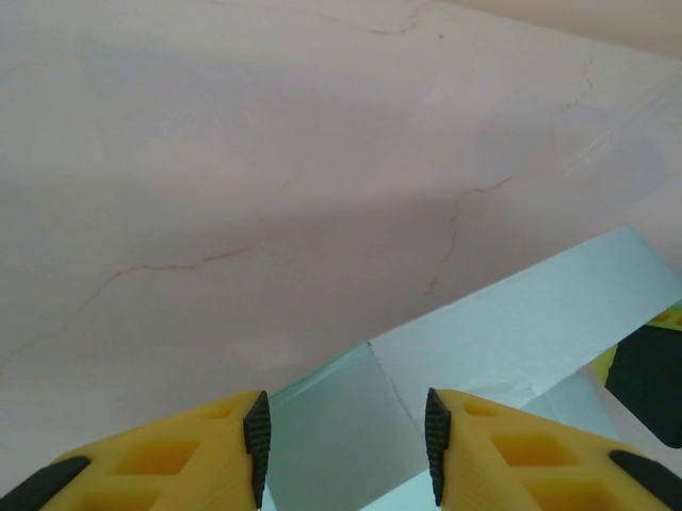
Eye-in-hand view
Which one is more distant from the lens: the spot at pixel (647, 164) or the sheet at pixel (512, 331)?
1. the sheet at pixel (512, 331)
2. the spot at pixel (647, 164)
2.
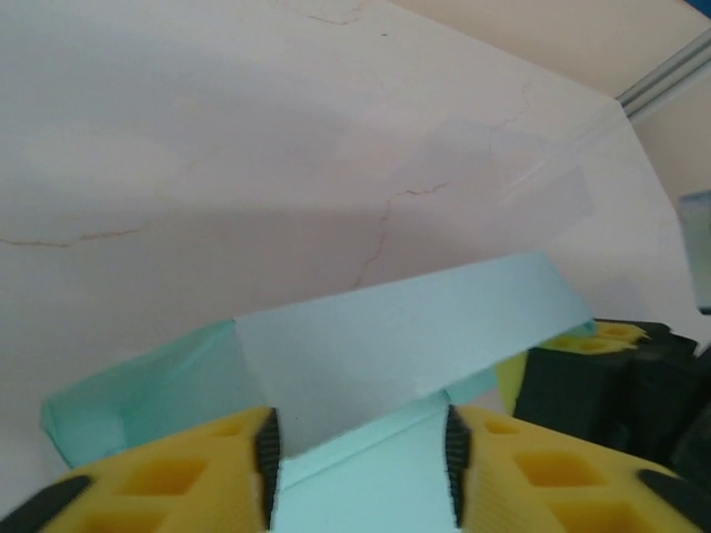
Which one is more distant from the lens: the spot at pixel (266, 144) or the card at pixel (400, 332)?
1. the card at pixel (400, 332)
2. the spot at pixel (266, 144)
2.
